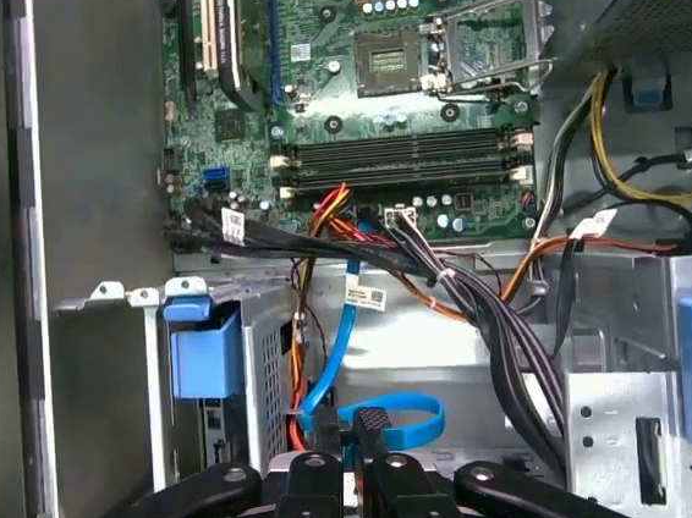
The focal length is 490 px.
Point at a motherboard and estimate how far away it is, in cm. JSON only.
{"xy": [377, 70], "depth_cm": 31.5}
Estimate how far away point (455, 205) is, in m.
0.300
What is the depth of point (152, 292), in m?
0.192
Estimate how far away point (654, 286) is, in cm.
16.6
